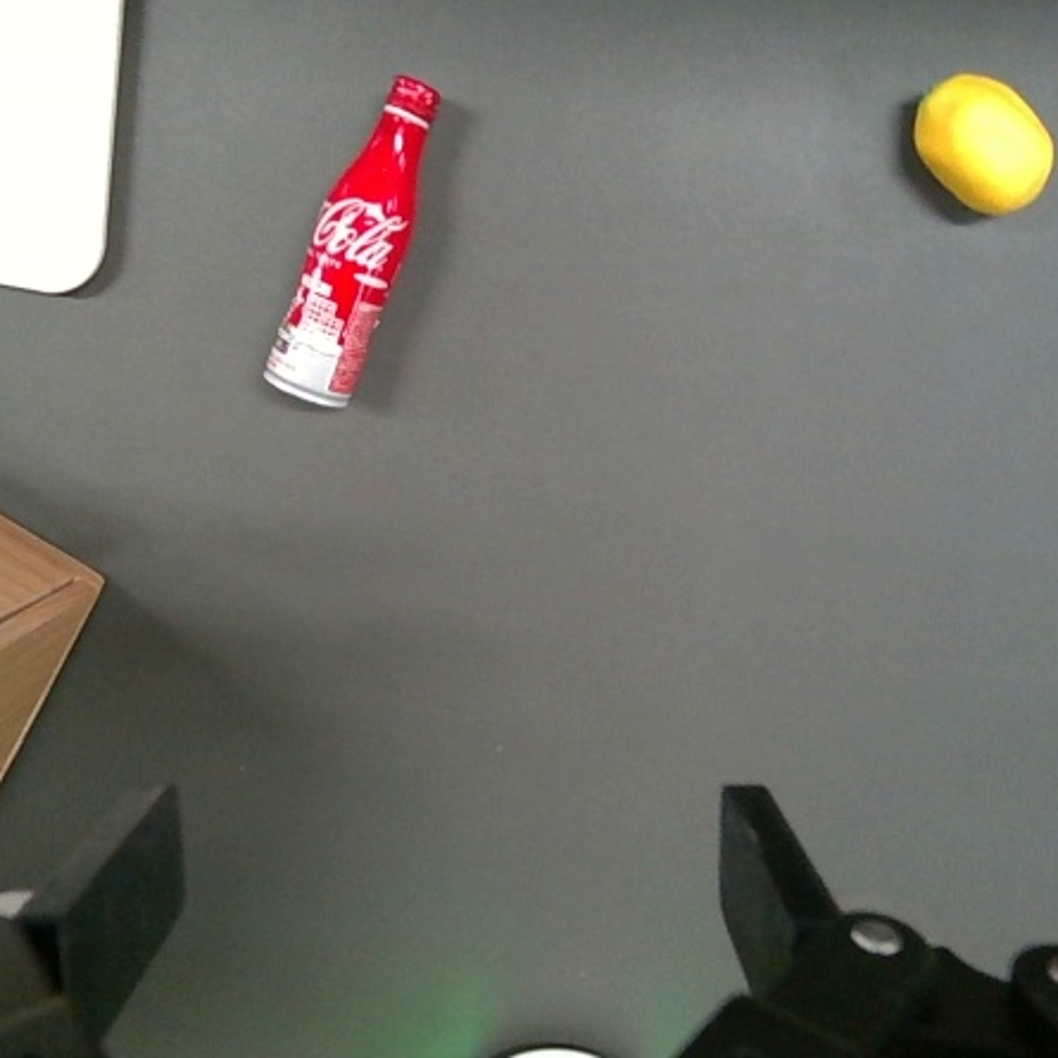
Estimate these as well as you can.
- Before the grasp: does the bottle @ (362, 231) fit within a 7 cm grip aperture? Answer in JSON.
- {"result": true}
- Measure longest side of the bottle @ (362, 231). Report lengths in centimetres. Answer in JSON.
- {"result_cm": 18.5}
- From where this photo was taken, how far away is the bottle @ (362, 231), in centimetres? Answer in JSON.
- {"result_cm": 49.9}
